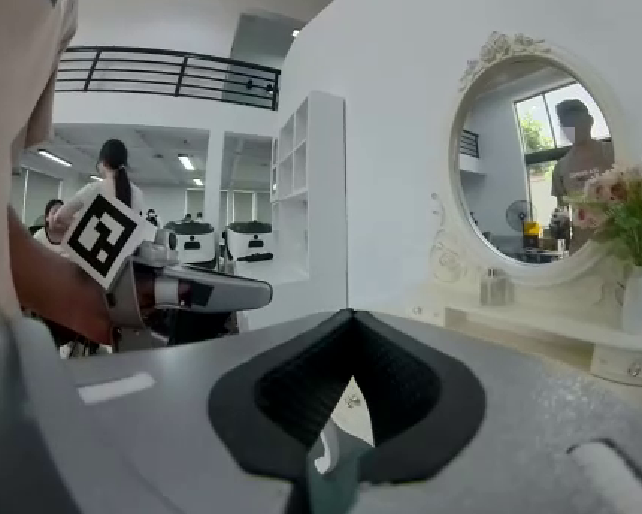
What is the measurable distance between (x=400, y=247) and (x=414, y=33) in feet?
3.111

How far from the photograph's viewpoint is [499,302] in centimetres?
48.3

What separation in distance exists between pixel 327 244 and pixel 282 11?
438.6 cm

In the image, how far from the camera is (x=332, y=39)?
1.305m

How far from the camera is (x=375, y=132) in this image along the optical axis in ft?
3.224

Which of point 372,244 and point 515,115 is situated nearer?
point 515,115

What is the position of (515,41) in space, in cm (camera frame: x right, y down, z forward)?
(50.0, -53.9, 28.0)

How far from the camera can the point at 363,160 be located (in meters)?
1.111

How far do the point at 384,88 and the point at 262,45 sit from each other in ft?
12.370

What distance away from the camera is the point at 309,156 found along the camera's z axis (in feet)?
3.923

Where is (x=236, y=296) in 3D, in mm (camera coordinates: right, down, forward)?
(-76, 37, 205)

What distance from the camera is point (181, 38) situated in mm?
2371

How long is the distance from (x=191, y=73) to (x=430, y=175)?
385.2cm

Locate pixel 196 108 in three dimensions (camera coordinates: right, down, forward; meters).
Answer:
(-1.845, -1.976, 2.595)

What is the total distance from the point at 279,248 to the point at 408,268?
1.260 meters

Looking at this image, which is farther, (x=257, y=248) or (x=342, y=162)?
(x=257, y=248)

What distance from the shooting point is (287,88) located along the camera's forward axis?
2439 millimetres

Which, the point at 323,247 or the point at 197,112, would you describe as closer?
the point at 323,247

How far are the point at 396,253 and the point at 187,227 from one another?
215.8cm

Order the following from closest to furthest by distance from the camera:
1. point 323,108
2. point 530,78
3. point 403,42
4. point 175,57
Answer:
1. point 530,78
2. point 403,42
3. point 323,108
4. point 175,57

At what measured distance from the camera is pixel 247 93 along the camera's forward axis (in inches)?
112.49

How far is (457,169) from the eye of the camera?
1.989ft

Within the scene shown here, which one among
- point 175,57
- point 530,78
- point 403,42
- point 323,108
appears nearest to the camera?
point 530,78
